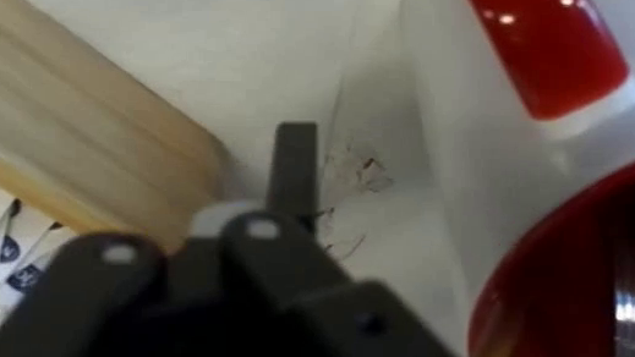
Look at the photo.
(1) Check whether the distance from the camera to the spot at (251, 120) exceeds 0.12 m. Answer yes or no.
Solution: Yes.
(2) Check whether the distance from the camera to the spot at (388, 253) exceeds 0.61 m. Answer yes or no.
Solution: No.
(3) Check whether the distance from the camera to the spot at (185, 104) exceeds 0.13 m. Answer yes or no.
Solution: Yes.
